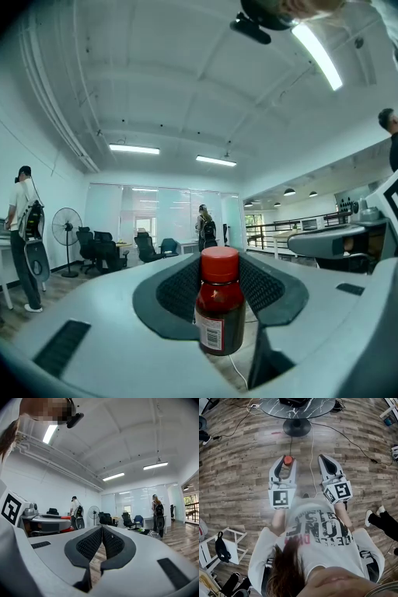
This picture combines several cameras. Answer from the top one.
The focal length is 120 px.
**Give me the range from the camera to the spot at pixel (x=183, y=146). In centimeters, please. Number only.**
361.7

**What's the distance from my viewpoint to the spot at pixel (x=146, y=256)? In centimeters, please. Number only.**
260.2

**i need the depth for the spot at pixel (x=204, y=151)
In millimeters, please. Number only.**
3897

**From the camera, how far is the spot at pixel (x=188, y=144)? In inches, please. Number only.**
139.9

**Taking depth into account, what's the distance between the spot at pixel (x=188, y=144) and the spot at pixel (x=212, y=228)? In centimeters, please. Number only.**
266.3

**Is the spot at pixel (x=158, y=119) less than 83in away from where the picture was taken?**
No

